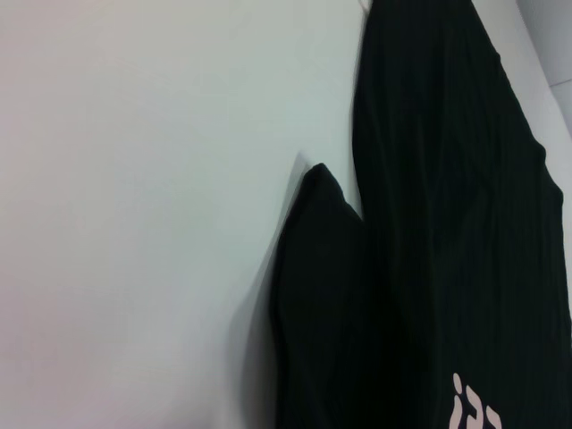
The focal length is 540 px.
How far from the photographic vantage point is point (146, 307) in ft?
0.577

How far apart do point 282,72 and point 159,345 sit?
0.156 m

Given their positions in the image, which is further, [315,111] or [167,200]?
[315,111]

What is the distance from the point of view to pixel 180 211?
0.197 m

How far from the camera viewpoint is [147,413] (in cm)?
16.8

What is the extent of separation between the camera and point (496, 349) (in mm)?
442

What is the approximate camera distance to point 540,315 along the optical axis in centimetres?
57.3

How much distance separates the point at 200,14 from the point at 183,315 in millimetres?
127

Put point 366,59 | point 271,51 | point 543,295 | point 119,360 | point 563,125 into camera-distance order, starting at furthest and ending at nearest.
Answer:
point 563,125 → point 543,295 → point 366,59 → point 271,51 → point 119,360

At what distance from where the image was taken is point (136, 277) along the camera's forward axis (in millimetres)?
175

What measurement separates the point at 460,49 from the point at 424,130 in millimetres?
182

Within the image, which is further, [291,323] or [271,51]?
[271,51]

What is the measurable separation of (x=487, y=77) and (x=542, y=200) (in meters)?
0.190

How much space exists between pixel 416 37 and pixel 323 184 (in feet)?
0.776

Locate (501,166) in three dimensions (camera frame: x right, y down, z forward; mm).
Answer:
(233, -54, 577)

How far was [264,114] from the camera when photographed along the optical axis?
254mm

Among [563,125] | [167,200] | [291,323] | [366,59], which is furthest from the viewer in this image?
[563,125]

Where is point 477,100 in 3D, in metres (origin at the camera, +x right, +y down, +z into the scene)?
(0.202, -0.120, 0.560)

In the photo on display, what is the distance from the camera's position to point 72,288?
0.514ft

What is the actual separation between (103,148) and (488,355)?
355mm

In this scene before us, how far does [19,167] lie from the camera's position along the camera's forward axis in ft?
0.496

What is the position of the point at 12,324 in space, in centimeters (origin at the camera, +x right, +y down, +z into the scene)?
(-6.8, 2.7, 14.1)

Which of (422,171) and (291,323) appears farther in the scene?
(422,171)
